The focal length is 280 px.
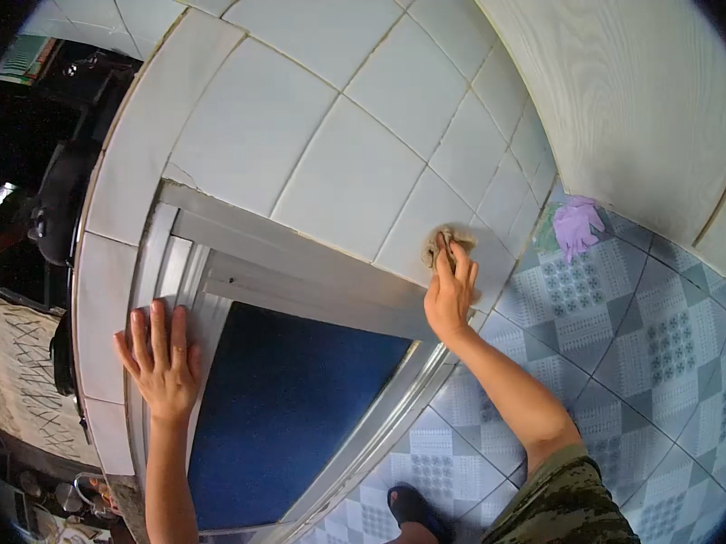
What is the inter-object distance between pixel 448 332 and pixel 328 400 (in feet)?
1.083

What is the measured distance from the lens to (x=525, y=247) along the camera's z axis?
24.03 inches

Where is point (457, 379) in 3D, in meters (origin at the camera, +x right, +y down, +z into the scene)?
(0.246, 0.279, 0.659)

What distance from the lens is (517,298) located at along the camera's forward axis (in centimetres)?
60.5

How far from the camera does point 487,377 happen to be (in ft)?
1.115

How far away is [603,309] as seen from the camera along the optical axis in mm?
445

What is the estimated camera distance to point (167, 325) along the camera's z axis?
0.803 feet

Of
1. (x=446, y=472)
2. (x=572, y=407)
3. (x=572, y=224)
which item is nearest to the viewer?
(x=572, y=407)

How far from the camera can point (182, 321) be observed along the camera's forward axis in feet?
0.852

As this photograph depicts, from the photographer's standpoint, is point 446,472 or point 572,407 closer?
point 572,407

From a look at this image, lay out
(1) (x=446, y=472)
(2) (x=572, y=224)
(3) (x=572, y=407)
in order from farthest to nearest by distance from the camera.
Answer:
(1) (x=446, y=472) → (2) (x=572, y=224) → (3) (x=572, y=407)

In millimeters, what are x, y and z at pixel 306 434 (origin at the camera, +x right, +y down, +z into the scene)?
(-136, 386, 578)

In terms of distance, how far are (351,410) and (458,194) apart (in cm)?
49.9

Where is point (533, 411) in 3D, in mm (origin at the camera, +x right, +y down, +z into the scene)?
(215, 175, 272)

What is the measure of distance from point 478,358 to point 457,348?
3.6cm

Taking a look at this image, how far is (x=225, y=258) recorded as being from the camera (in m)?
0.274

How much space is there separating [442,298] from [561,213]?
418mm

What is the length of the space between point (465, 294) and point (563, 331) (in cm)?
32.5

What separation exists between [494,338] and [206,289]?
62.4 centimetres

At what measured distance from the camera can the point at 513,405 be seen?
297 millimetres

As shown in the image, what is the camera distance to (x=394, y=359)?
22.10 inches

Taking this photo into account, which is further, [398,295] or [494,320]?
[494,320]
